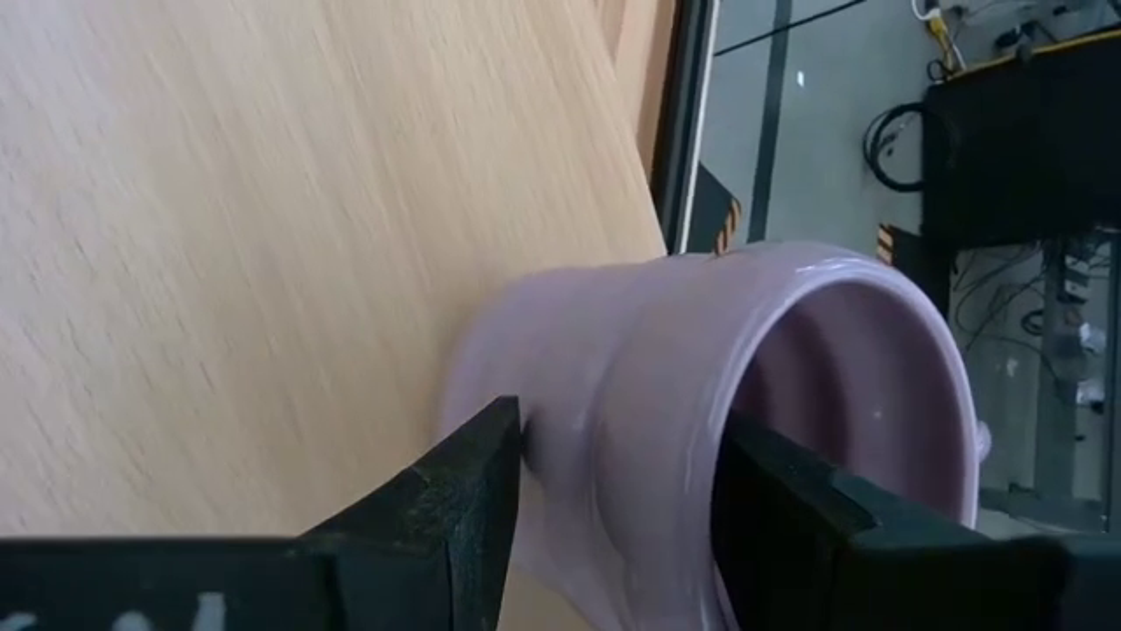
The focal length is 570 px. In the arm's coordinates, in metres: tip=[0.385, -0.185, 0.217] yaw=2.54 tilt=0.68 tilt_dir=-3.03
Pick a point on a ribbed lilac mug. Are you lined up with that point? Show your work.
Ribbed lilac mug: at (701, 404)
Where the gripper would land if lowered straight down: (454, 392)
Offset right in the image ≈ -0.004 m
Offset up in the image ≈ 0.004 m
Image right, in the arm's axes = (cos(yaw), sin(yaw)) = (cos(2.54), sin(2.54)) = (-0.824, 0.566)
Image up, in the arm's axes = (-sin(yaw), cos(yaw)) = (-0.566, -0.824)
Move = offset right · image right + offset up · image up = -0.004 · (-0.824, 0.566) + 0.004 · (-0.566, -0.824) = (0.001, -0.006) m
Target = tip + move = (0.385, -0.185) + (0.001, -0.006) = (0.386, -0.191) m
Distance to move = √(0.001² + (-0.006)²) = 0.006 m
Lined up (within 0.02 m)? 0.006 < 0.02, so yes
